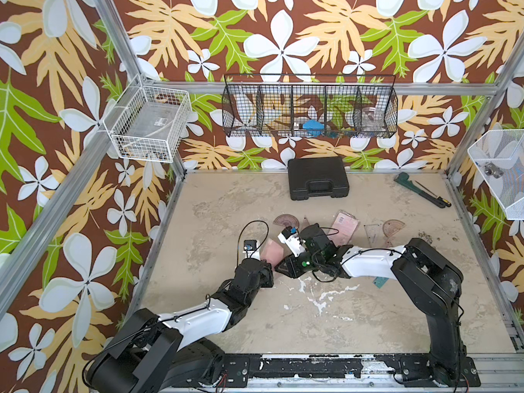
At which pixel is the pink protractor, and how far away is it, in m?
(390, 227), 1.053 m
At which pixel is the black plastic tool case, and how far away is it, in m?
(308, 176), 1.171 m
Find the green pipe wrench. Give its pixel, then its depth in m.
(402, 178), 1.195 m
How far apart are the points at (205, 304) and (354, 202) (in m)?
0.71
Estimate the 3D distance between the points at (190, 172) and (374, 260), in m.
0.95
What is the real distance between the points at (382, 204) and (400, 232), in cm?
13.5
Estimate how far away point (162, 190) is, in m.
1.13
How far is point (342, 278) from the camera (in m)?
0.72
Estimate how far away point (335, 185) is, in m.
1.10
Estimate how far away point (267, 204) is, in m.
1.12
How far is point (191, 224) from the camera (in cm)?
106.4
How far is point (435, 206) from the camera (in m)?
1.12
